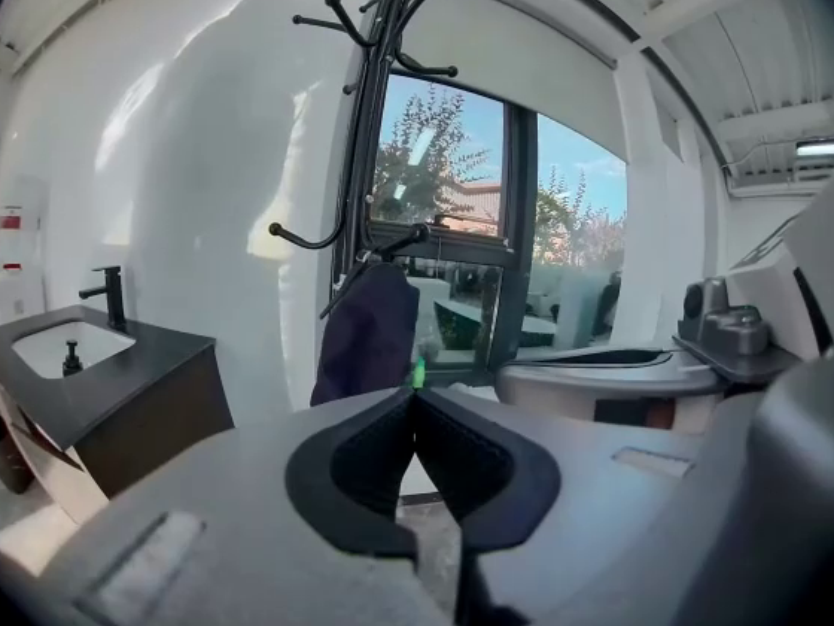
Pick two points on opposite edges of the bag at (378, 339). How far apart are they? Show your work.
Real size ≈ 9.1 cm
Edges: (325, 329), (412, 346)
Size in the image = √((412 − 325)² + (346 − 329)²) = 89 px
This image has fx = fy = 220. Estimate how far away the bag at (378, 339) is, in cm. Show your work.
Distance = focal length × real size ÷ size in the image = 220 × 9.1 ÷ 89 = 22.5 cm
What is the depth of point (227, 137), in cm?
44.9
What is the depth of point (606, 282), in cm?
115.3
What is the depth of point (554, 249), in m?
1.034
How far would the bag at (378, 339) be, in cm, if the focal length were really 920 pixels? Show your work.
Distance = focal length × real size ÷ size in the image = 920 × 9.1 ÷ 89 = 94.1 cm
